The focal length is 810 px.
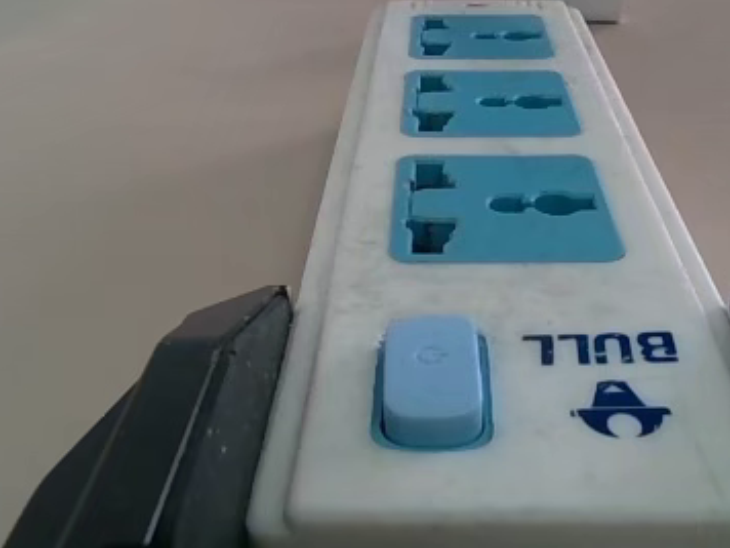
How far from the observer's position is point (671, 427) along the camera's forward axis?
8.2 centimetres

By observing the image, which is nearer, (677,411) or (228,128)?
(677,411)

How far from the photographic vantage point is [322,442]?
0.276ft

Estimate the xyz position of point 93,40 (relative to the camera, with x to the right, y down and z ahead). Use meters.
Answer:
(-0.097, -0.084, 0.296)

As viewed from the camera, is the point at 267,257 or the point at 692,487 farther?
the point at 267,257

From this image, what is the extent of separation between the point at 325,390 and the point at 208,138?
0.146 m

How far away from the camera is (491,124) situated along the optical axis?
0.156 meters

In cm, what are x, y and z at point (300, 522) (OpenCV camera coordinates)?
(-0.6, 2.3, 7.7)

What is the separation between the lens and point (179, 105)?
0.242 m

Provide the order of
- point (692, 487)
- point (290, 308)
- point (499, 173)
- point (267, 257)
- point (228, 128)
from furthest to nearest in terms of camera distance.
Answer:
1. point (228, 128)
2. point (267, 257)
3. point (499, 173)
4. point (290, 308)
5. point (692, 487)

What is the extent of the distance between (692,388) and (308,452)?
42 millimetres

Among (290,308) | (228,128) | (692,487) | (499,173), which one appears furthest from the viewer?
(228,128)

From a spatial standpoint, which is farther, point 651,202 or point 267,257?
point 267,257

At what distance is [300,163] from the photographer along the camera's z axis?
21.1cm

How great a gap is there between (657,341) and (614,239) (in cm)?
2.6

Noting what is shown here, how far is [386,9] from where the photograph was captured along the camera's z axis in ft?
0.702

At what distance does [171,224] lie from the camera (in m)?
0.185

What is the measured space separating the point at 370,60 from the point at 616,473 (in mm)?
134

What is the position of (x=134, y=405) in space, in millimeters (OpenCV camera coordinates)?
(-20, 11, 72)

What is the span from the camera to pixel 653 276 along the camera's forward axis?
0.351ft

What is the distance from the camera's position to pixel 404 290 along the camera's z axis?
0.353 feet

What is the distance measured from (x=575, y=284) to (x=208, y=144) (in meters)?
0.137
